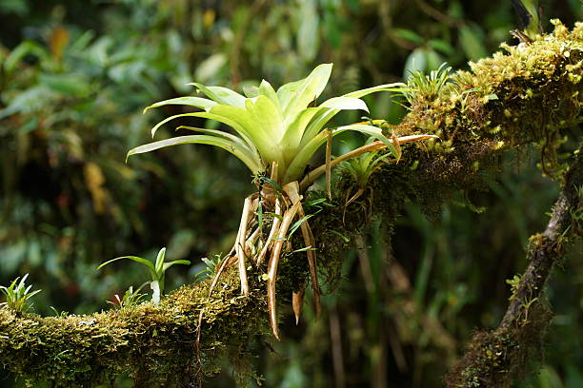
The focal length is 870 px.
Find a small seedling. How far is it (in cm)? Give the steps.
Position in the image: (153, 271)
Opposite edges: (104, 262), (189, 263)
Size in the image = √((189 − 104)² + (263 − 262)²) = 85 px
Real size ≈ 11.2 cm
Depth = focal length × real size / size in the image = 870 × 11.2 / 85 = 114.6 cm
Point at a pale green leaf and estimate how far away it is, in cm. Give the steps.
Position in the image: (203, 141)
Opposite edges: (130, 149), (256, 159)
Size in the image = √((256 − 130)² + (159 − 149)²) = 126 px
Real size ≈ 17.5 cm
Depth = focal length × real size / size in the image = 870 × 17.5 / 126 = 120.8 cm
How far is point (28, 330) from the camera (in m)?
1.044
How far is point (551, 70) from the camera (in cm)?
117.4
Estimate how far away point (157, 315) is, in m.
1.092
